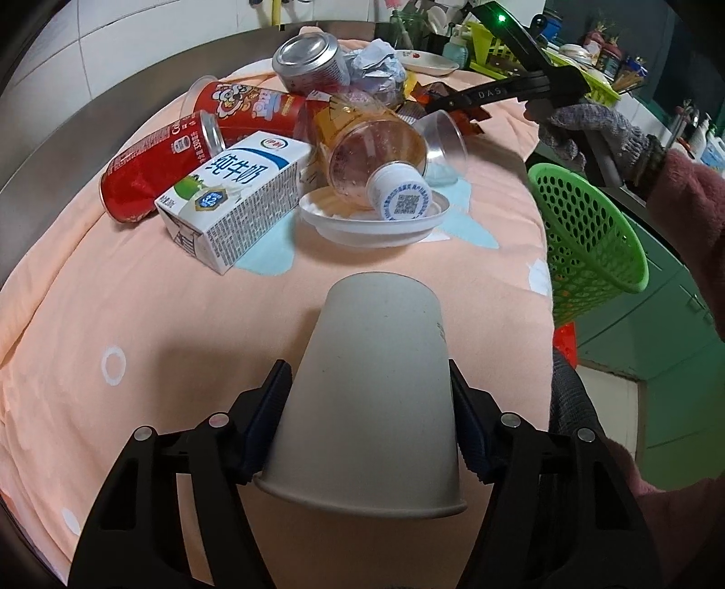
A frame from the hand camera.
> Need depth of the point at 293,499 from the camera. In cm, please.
5.8 cm
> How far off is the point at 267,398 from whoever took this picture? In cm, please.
8.6 cm
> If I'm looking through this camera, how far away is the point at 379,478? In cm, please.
6.1 cm
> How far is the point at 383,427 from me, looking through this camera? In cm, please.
7.1 cm
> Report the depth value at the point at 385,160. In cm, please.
14.2 cm
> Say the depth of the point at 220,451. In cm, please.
6.2 cm
